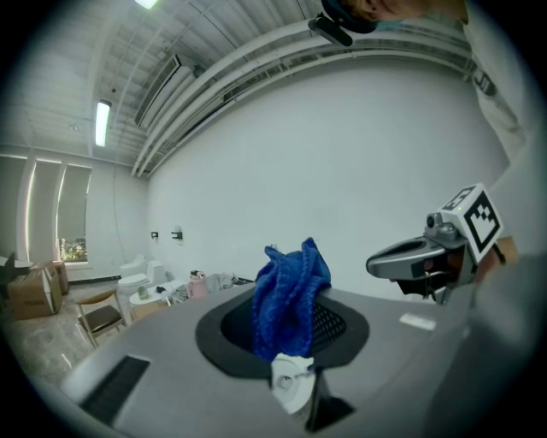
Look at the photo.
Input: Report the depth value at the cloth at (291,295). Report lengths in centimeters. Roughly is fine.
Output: 8 cm
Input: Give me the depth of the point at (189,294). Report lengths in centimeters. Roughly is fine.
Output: 57 cm
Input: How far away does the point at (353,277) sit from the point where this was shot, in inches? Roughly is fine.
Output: 27 in
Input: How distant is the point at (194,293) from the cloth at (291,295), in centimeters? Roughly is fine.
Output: 78 cm
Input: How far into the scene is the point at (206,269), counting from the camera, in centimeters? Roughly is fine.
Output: 127 cm
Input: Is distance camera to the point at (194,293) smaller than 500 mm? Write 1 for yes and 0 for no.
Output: 0
